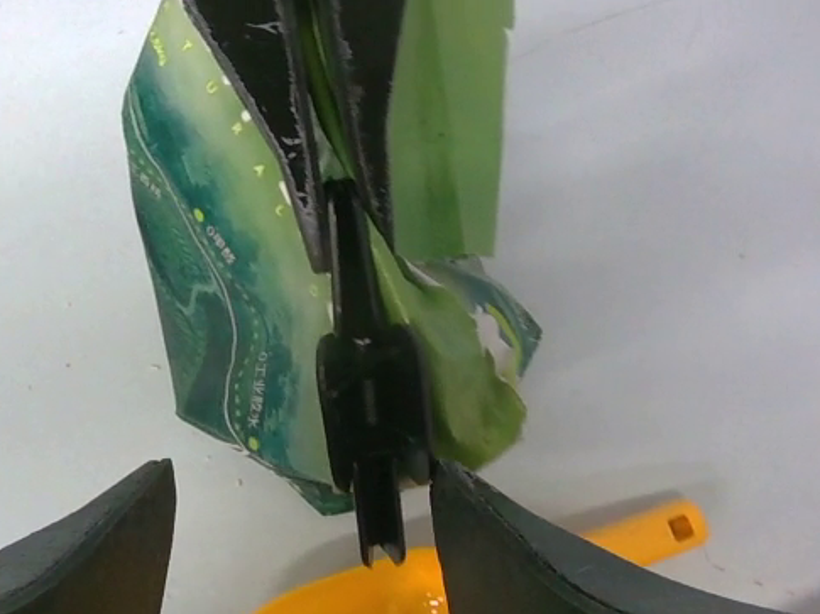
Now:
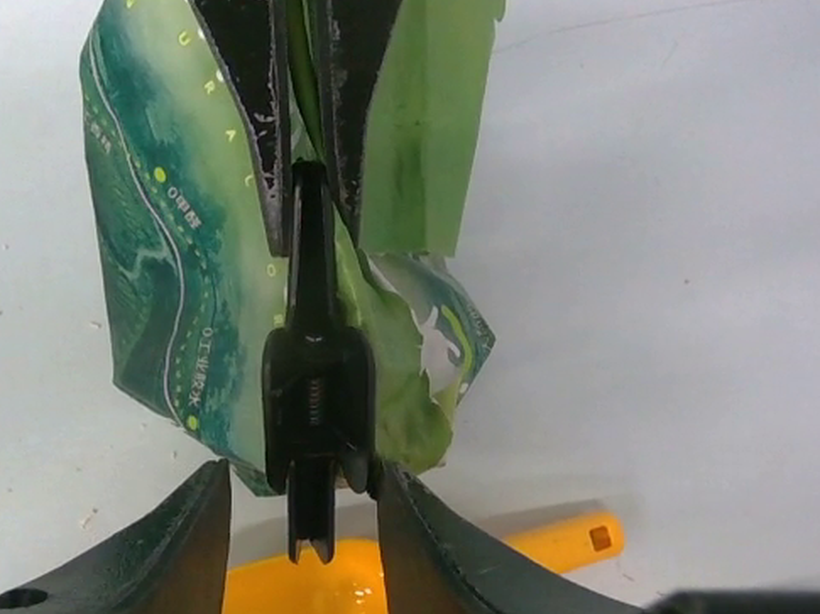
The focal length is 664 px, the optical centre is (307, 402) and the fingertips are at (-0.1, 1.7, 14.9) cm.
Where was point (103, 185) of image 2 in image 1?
[160, 227]
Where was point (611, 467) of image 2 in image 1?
[684, 456]
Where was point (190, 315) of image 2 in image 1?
[245, 343]
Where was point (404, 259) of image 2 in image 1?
[443, 264]
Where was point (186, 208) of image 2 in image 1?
[222, 245]
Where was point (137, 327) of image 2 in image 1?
[196, 359]
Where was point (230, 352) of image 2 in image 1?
[284, 373]
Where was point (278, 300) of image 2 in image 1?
[323, 317]
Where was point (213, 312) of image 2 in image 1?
[266, 337]
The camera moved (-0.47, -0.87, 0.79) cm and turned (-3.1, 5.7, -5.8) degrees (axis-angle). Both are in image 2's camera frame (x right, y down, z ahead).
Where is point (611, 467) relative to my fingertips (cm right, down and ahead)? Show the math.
Match in image 1: (684, 456)
Lens distortion: small, but the shift is too small to rely on once the turn is undone
Depth by eye ≈ 34.6 cm
Right of the camera ≈ 16.0 cm
Down from the camera ≈ 3.4 cm
Offset = (right, down, depth) - fingertips = (16.0, 3.4, 34.6) - (-0.1, 1.7, 14.9) = (16.1, 1.7, 19.7) cm
Between the fingers? no
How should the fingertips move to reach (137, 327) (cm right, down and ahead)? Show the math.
Match in image 1: (196, 359)
Lens distortion: small
With the camera's turn undone = (196, 359) rotated by (3.1, -5.7, 5.8) degrees = (133, 307)
Disparity in y = 307 - 327 = -20 px
Pixels from centre = 307 - 402 = -95 px
Depth = (focal length * move down - pixels from centre * move ahead) / disparity = (664 * (-0.87) - (-95) * 0.79) / (-20) = (-577.68 - (-75.05)) / (-20) = -502.63 / (-20) = 25.1 cm
Right of the camera = (x - centre x) * depth / focal length = (137 - 307) * 25.1 / 664 = -6.4 cm
Down from the camera = (y - centre y) * depth / focal length = (327 - 402) * 25.1 / 664 = -2.8 cm
Offset = (right, down, depth) - fingertips = (-6.4, -2.8, 25.1) - (-0.1, 1.7, 14.9) = (-6.3, -4.5, 10.2) cm
Between the fingers? no
